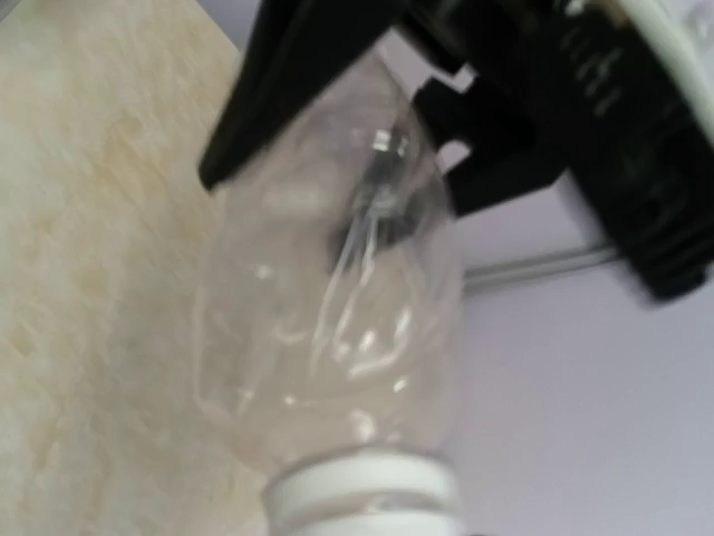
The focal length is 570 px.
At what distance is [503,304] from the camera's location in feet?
2.919

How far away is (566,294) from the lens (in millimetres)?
834

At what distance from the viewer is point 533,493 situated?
0.692 metres

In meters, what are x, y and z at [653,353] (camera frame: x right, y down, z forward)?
(0.404, 0.114, 0.705)

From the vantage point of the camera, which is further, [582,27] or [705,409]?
[705,409]

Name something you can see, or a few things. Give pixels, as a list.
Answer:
- white neck ring [363,486]

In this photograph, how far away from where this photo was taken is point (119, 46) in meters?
0.452

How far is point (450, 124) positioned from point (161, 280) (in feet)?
1.104

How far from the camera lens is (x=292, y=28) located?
0.413 ft

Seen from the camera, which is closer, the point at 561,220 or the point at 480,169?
the point at 480,169

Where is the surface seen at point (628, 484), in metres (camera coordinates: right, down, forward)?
(0.340, 0.264, 0.631)

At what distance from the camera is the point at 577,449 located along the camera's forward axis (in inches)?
27.28

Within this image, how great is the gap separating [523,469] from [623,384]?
17.4 centimetres

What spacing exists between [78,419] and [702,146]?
1.309ft

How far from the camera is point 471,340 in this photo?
885 millimetres

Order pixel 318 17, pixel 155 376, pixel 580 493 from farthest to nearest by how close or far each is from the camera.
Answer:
pixel 580 493 > pixel 155 376 > pixel 318 17

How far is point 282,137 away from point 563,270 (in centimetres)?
77.5

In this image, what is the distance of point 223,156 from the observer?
0.150 m
